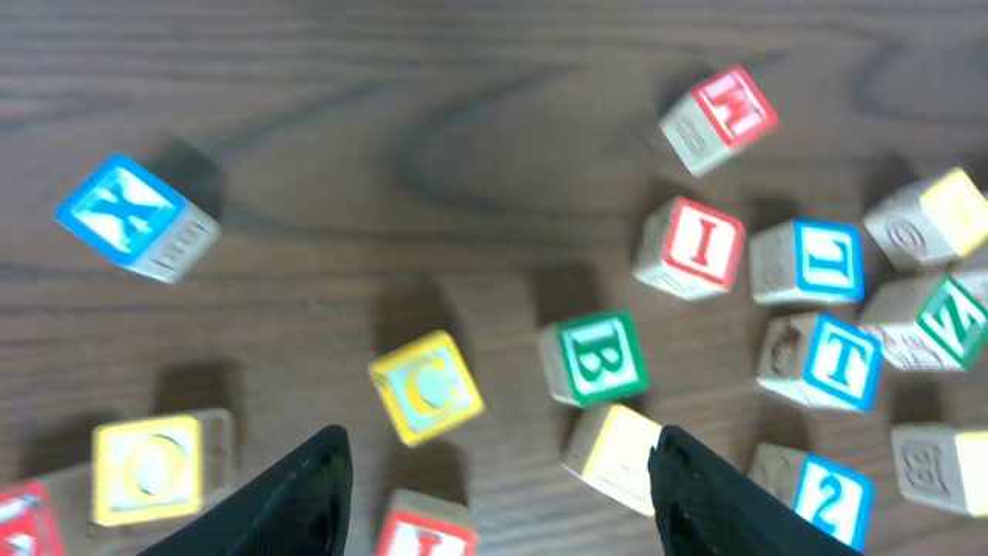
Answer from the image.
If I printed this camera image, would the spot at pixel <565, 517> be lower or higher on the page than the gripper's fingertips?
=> The spot at pixel <565, 517> is lower in the camera image.
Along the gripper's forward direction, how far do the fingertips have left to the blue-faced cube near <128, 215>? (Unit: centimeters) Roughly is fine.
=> Estimated 9 cm.
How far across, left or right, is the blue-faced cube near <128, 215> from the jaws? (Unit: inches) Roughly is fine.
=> I'd say 5 in to the left.
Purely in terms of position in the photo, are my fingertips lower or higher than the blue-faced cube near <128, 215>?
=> The fingertips are lower in the photo.
